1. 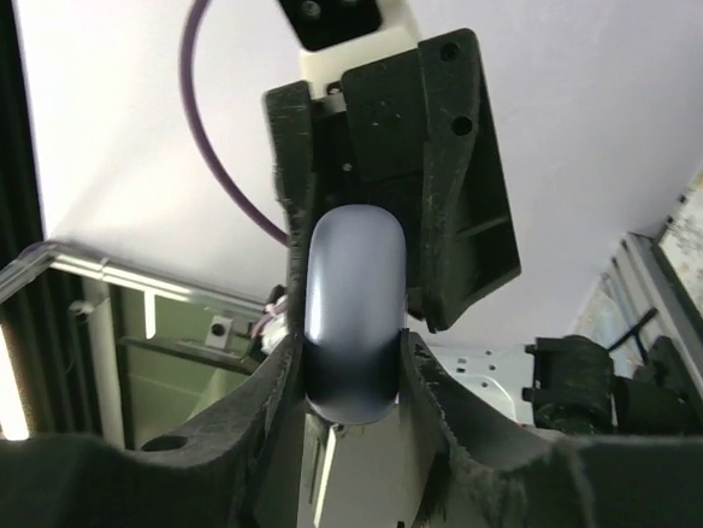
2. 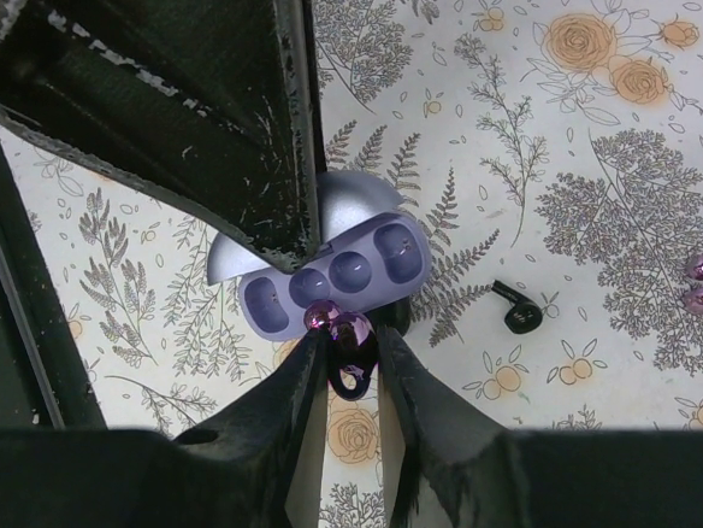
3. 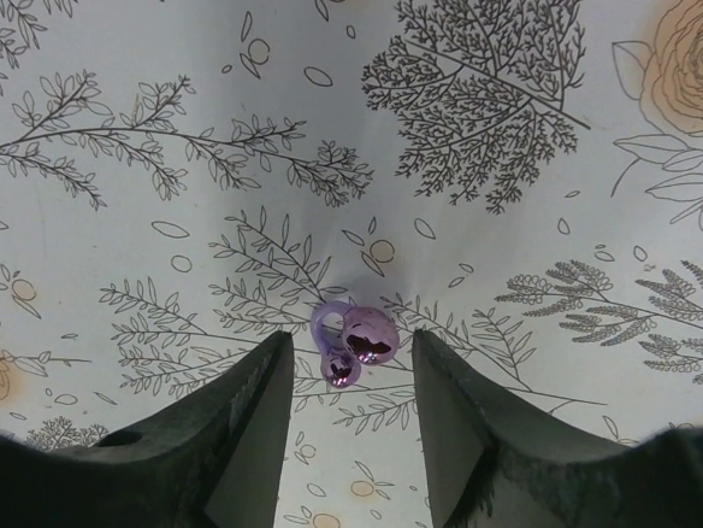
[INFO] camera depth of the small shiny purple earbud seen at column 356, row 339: 15.5 cm.
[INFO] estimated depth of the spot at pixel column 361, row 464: 19.1 cm.
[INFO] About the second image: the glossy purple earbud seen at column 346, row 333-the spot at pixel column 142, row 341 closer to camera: The glossy purple earbud seen at column 346, row 333.
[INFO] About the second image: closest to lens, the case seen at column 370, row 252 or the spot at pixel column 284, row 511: The spot at pixel column 284, row 511.
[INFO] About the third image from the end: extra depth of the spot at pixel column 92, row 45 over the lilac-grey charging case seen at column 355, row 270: 59.9 cm.
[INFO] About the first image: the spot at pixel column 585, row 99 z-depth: 64.6 cm.
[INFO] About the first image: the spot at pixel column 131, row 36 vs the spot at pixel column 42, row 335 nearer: The spot at pixel column 131, row 36.
